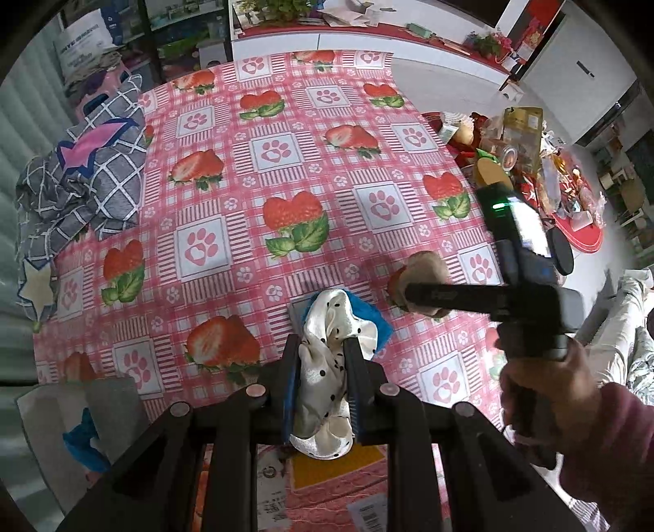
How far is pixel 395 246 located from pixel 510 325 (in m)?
0.205

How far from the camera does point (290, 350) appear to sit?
0.345ft

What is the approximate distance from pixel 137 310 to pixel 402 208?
379mm

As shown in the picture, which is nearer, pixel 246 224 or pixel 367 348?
pixel 367 348

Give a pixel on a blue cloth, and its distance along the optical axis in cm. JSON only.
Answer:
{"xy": [384, 333], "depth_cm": 24.7}

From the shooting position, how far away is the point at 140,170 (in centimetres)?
27.6

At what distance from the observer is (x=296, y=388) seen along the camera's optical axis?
0.304 feet

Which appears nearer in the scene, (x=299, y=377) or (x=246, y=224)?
(x=299, y=377)

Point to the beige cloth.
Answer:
(424, 266)

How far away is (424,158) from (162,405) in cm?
52.7

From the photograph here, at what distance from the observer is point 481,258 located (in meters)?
0.329

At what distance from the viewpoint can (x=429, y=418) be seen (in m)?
0.069

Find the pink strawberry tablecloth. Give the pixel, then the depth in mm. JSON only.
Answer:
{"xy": [245, 205], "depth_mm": 305}

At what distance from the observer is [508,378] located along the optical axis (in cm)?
14.2

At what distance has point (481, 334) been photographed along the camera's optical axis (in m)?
0.299

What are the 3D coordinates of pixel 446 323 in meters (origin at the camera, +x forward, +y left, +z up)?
(0.297, -0.164, -0.058)

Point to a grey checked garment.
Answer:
[90,180]

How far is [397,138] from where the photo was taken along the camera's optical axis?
0.373 metres

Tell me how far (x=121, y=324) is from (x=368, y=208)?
0.364 meters

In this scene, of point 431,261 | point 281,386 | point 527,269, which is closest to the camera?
point 281,386

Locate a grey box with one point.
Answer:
(82, 426)

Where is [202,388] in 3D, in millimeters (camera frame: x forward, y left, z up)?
(241, 134, -124)
